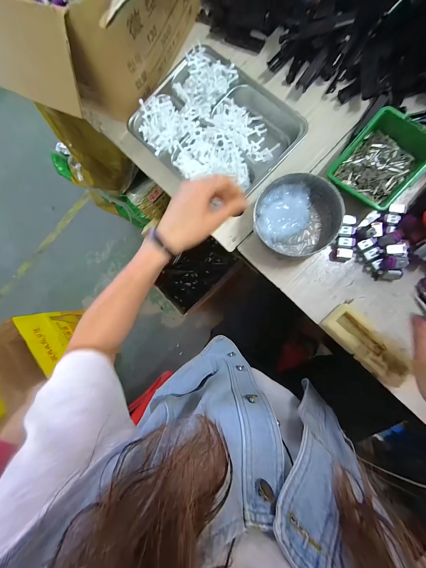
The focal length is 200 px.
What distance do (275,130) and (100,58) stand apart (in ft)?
1.03

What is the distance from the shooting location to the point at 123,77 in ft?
1.17

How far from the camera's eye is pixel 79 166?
1.664 ft

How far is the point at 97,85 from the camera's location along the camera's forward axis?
36.8 cm

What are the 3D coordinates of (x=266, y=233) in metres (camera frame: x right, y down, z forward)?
(0.097, -0.092, 0.372)

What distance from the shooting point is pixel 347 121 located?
38.2 cm

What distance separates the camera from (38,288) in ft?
4.25

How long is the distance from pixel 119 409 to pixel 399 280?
461mm

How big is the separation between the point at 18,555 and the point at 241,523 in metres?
0.14

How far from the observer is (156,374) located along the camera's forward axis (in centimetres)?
109.2

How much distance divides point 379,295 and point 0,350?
4.304 feet

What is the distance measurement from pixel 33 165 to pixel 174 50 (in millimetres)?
1706

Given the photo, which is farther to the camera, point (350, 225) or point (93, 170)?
point (93, 170)

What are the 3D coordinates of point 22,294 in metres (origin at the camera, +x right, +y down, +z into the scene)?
(-1.230, 0.067, 1.324)

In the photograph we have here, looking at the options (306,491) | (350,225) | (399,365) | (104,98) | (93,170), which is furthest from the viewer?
(93,170)

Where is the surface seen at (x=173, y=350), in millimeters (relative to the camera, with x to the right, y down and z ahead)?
(-214, 363, 1116)

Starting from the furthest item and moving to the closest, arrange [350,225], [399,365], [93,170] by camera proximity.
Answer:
[93,170], [350,225], [399,365]

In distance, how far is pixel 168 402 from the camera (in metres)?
0.28

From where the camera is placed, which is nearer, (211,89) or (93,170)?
(211,89)

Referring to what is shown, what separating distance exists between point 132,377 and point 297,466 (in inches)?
41.75

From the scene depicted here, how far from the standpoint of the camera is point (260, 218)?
0.37 metres

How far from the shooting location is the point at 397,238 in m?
0.33

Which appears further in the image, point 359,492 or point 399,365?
point 399,365
